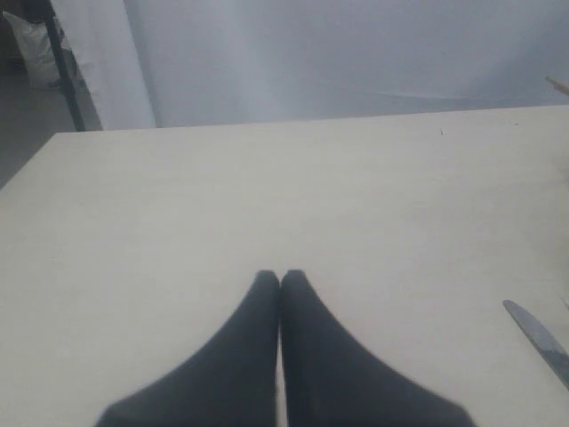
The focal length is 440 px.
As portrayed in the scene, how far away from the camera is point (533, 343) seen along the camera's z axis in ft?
1.059

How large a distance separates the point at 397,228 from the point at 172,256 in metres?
0.225

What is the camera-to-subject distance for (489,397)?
28.9cm

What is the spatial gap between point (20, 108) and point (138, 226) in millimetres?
2252

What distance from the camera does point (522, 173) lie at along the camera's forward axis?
1.705 ft

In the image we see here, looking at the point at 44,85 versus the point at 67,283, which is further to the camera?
the point at 44,85

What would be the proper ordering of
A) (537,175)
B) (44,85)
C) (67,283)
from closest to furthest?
1. (67,283)
2. (537,175)
3. (44,85)

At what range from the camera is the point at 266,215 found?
0.469 meters

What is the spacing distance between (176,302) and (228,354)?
31.5cm

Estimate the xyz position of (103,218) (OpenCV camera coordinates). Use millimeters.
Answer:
(-194, 27, 477)

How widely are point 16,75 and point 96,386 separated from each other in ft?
9.663

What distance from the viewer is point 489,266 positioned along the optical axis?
39.0 centimetres

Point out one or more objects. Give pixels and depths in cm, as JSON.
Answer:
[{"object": "plain grey backdrop", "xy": [356, 53], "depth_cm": 82.6}]

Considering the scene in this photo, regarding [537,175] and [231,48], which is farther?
[231,48]

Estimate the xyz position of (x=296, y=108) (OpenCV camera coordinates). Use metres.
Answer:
(0.027, -0.168, 0.858)

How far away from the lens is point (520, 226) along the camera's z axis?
43.6 centimetres

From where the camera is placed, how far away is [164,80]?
75.6 cm

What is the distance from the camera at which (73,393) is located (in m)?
0.304
